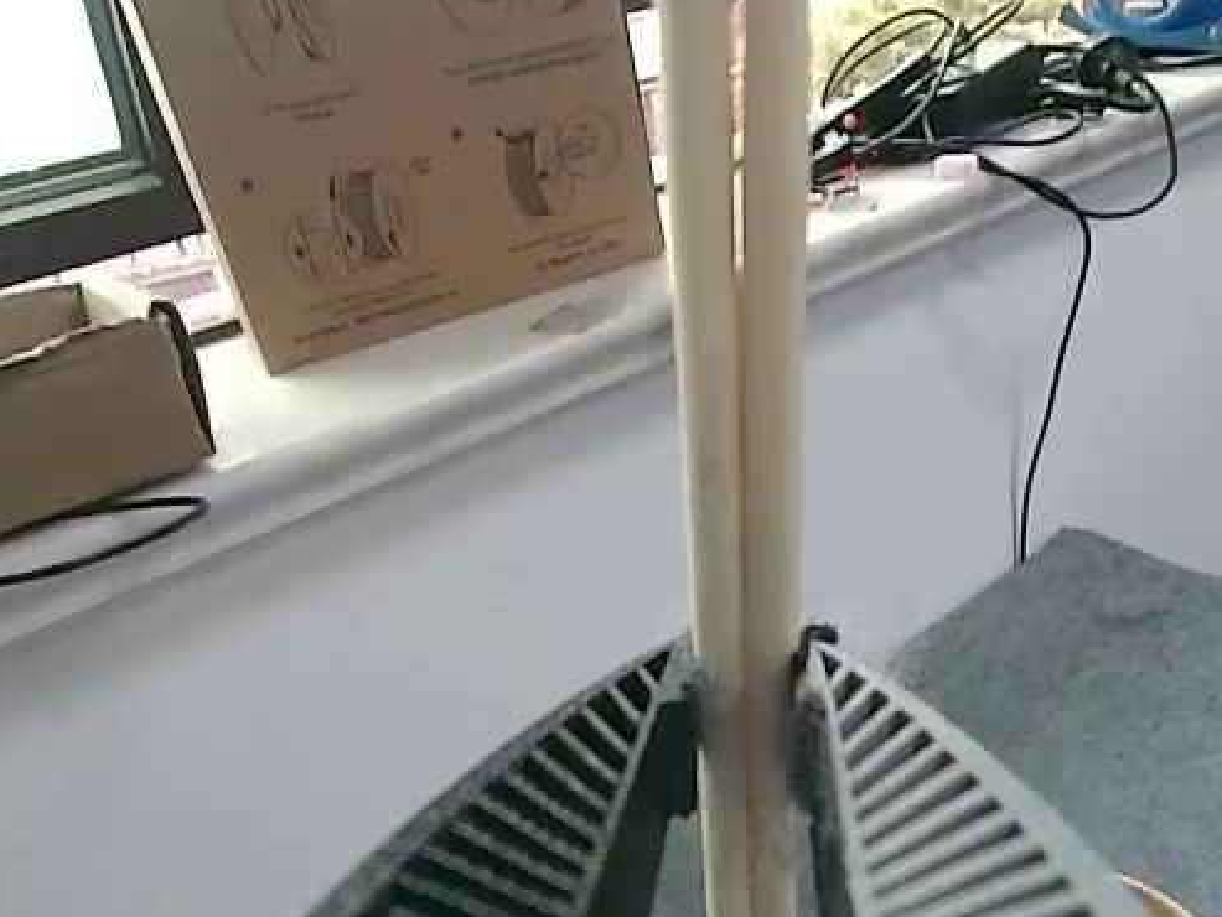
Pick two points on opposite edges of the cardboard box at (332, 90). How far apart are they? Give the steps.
Physical span ≈ 17.6 cm
Edge pixels: (177, 138), (618, 3)
Span in pixels = √((618 - 177)² + (138 - 3)²) = 461 px
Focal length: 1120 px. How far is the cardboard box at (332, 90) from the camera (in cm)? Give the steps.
Depth = focal length × physical span / span in pixels = 1120 × 17.6 / 461 = 42.8 cm
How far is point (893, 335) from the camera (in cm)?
56.4
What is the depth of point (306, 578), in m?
0.415
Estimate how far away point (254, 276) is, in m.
0.424
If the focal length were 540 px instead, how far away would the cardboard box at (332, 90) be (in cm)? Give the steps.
Depth = focal length × physical span / span in pixels = 540 × 17.6 / 461 = 20.6 cm
